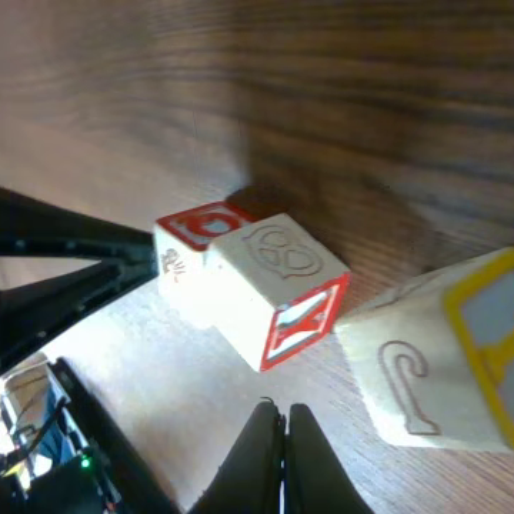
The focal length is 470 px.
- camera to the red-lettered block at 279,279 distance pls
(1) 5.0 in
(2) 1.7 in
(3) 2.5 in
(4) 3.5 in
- 1
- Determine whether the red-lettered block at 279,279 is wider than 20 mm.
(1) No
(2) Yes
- 2
